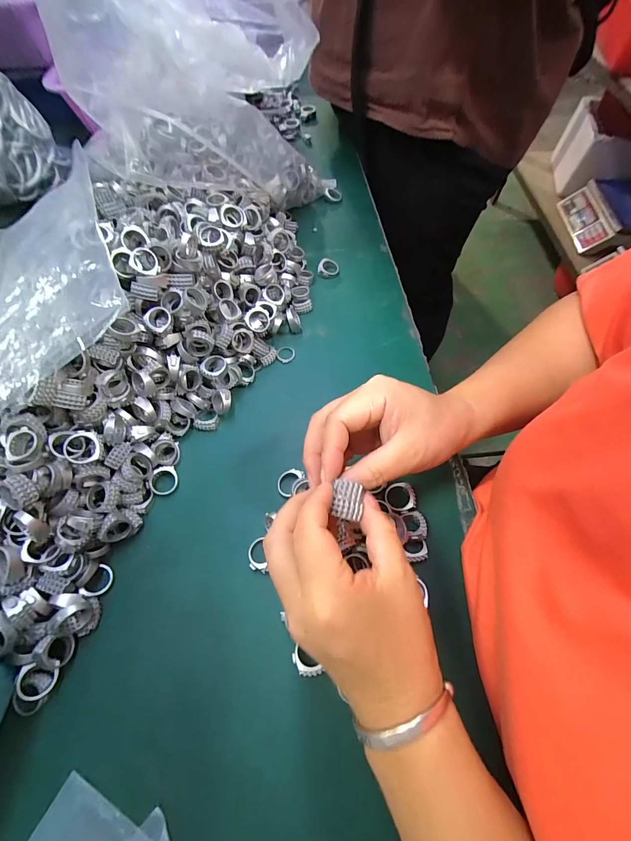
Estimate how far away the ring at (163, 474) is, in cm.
30.5
